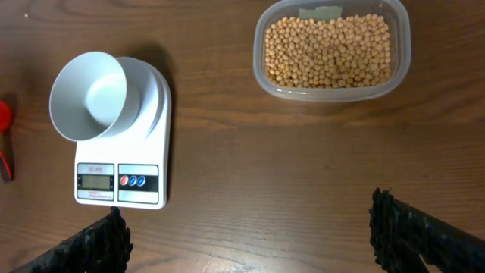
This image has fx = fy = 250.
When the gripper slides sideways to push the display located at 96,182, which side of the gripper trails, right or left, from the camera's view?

right

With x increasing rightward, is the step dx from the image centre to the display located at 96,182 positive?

no

